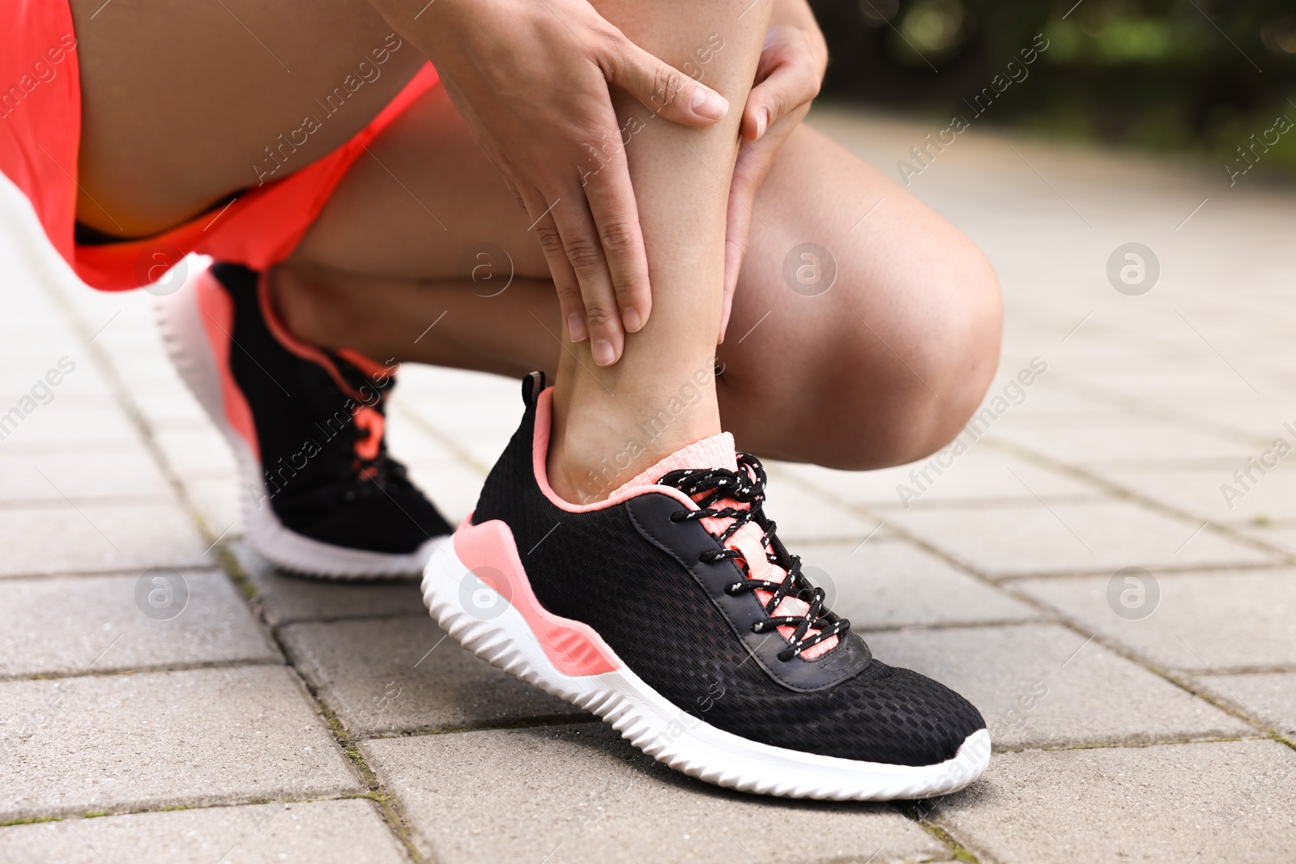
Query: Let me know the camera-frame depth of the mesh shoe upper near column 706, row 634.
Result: ~83.7 centimetres
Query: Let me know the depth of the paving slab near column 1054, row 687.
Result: ~95.6 centimetres
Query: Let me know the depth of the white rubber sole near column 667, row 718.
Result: ~83.6 centimetres
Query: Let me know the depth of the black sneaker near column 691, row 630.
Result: ~83.9 centimetres
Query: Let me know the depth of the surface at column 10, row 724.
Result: ~85.6 centimetres
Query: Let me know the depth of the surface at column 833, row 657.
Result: ~84.0 centimetres
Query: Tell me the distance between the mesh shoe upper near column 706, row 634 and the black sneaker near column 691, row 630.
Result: ~0.7 centimetres
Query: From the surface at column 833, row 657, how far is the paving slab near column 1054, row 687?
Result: ~16.8 centimetres
